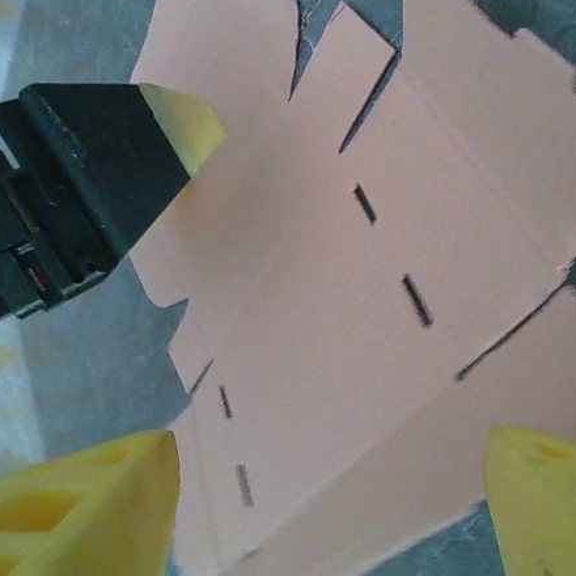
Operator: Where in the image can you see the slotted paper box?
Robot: (401, 249)
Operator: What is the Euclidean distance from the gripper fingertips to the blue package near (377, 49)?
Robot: I can't find the blue package in this picture.
